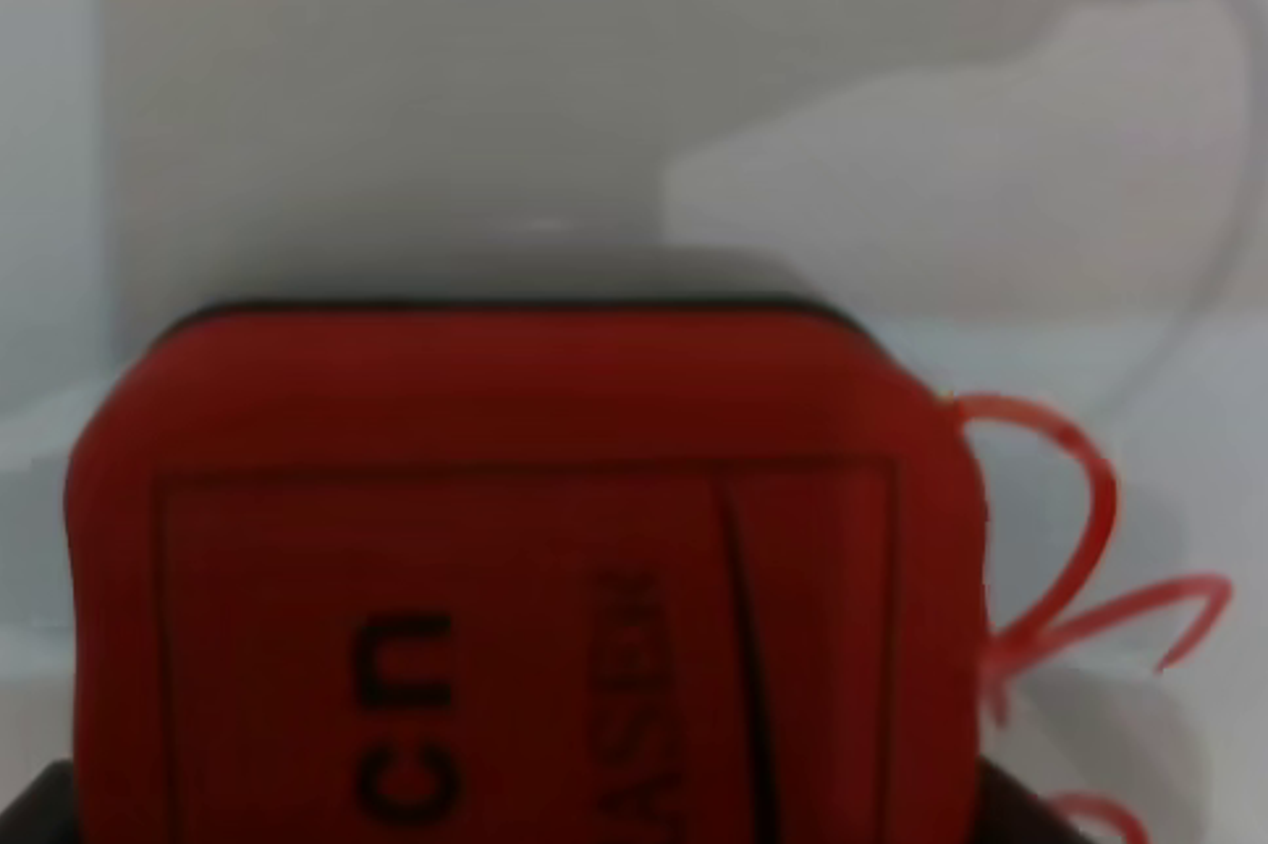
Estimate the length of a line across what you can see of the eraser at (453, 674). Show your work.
Actual size ~ 5.1 cm
Opposite edges: (77, 674), (981, 674)
Size in pixels = 981 - 77 = 904 px
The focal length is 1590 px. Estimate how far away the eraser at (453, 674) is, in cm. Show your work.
Depth = focal length * actual size / size in pixels = 1590 * 5.1 / 904 = 9.0 cm
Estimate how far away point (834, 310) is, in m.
0.106
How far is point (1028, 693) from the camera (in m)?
0.113
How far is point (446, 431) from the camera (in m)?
0.089
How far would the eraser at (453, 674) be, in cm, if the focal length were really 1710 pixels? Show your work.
Depth = focal length * actual size / size in pixels = 1710 * 5.1 / 904 = 9.6 cm
